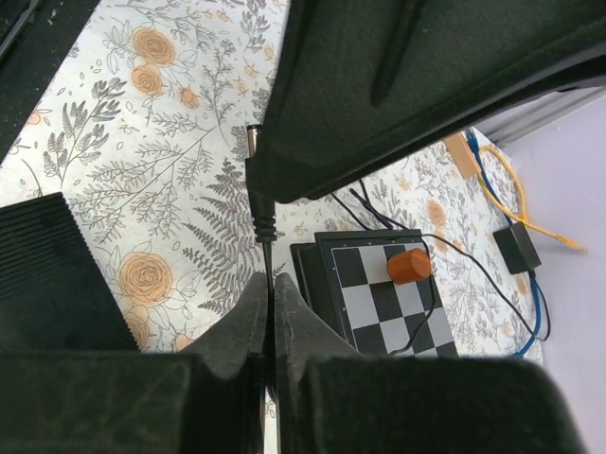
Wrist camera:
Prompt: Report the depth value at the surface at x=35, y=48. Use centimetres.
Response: ~29.6cm.

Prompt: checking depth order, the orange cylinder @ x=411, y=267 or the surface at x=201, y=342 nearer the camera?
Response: The surface at x=201, y=342.

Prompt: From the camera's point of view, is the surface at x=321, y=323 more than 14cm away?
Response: No.

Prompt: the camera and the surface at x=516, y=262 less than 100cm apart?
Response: Yes.

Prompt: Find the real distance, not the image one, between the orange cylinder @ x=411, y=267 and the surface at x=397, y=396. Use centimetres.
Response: ~36.4cm.

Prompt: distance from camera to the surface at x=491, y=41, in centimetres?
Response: ~8.2cm.

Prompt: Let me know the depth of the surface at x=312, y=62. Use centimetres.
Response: ~9.1cm.

